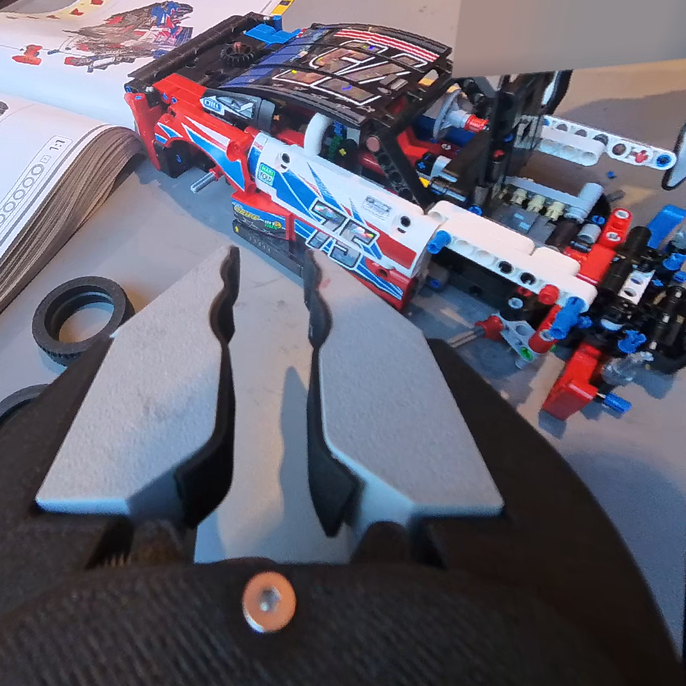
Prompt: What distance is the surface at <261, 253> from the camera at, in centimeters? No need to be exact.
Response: About 22 cm from the camera.

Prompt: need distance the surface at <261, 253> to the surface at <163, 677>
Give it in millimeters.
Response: 196 mm

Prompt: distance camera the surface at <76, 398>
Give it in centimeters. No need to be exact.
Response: It's about 7 cm away.

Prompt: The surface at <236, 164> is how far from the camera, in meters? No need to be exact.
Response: That's 0.20 m.

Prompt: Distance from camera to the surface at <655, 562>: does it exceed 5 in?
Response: yes

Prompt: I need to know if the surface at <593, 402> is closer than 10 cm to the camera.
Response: no

